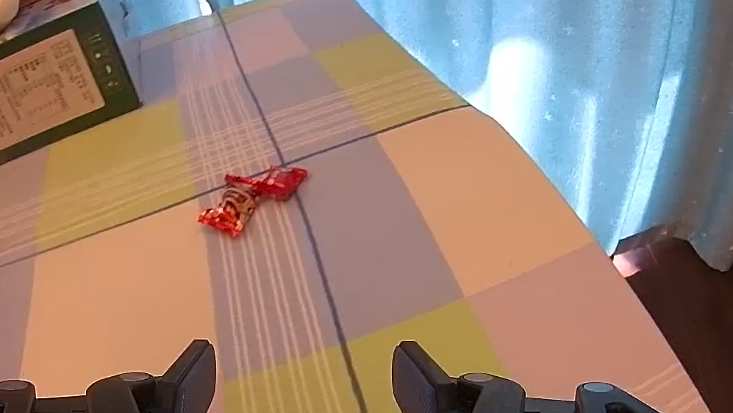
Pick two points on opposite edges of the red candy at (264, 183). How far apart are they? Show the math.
True span ~ 5.9 cm
Edges: (227, 183), (301, 183)
Apparent span = 301 - 227 = 74 px
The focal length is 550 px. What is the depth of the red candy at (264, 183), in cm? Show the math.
Depth = focal length * true span / apparent span = 550 * 5.9 / 74 = 43.9 cm
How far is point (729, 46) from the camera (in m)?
0.79
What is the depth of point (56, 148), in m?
0.55
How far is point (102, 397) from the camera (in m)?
0.09
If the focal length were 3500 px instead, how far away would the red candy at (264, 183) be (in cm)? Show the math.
Depth = focal length * true span / apparent span = 3500 * 5.9 / 74 = 279.1 cm
